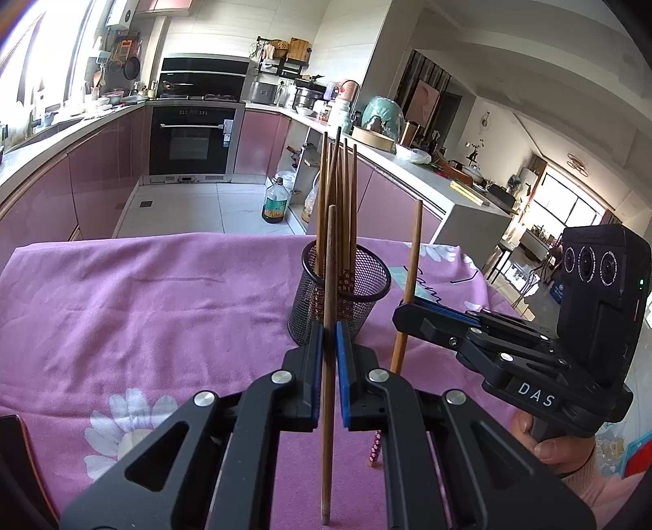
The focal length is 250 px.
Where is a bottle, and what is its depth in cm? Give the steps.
Position in the image: (277, 197)
Opposite edges: (271, 223), (281, 177)
Span in pixels = √((281 − 271)² + (223 − 177)²) = 47 px
Real span ≈ 35.3 cm
Depth = focal length × real span ÷ span in pixels = 250 × 35.3 ÷ 47 = 187.8 cm
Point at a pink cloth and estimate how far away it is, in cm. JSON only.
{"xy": [188, 310], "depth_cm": 24.8}
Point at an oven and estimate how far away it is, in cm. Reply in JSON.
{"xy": [193, 144], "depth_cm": 183.7}
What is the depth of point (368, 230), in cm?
109.0
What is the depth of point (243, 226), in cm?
175.0
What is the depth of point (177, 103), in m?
1.513
